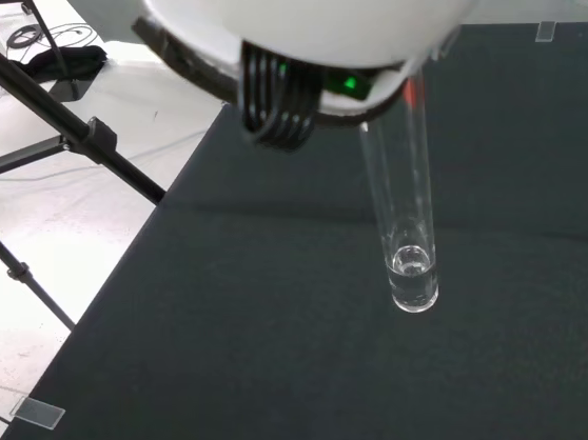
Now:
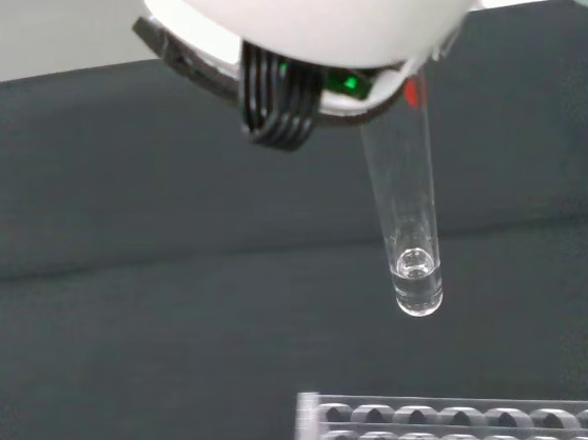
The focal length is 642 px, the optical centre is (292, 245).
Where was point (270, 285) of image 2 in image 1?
[572, 273]
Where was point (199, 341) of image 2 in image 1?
[488, 313]
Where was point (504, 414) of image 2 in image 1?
out of view
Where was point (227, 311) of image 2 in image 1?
[520, 289]
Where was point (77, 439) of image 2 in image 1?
[357, 376]
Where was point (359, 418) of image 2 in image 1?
out of view
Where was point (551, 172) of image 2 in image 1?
out of view
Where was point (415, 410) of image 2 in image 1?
out of view
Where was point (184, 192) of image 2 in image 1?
[479, 159]
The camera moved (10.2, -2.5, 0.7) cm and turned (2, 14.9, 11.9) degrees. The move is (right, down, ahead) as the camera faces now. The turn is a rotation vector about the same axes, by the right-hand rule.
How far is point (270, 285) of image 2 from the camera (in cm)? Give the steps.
Match in image 1: (572, 273)
Lens distortion: small
With the camera's turn undone = (572, 273) rotated by (-2, -14.9, -11.9) degrees = (393, 255)
Shift in x = 393 - 270 = 123 px
Pixels from centre = 393 - 292 = 101 px
Depth = (focal length * move right - pixels from centre * move ahead) / shift = (642 * 10.2 - 101 * 0.7) / 123 = (6548.4 - 70.7) / 123 = 6477.7 / 123 = 52.7 cm
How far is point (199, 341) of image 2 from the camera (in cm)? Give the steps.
Match in image 1: (488, 313)
Lens distortion: small
With the camera's turn undone = (488, 313) rotated by (-2, -14.9, -11.9) degrees = (328, 309)
Shift in x = 328 - 199 = 129 px
Pixels from centre = 328 - 292 = 36 px
Depth = (focal length * move right - pixels from centre * move ahead) / shift = (642 * 10.2 - 36 * 0.7) / 129 = (6548.4 - 25.2) / 129 = 6523.2 / 129 = 50.6 cm
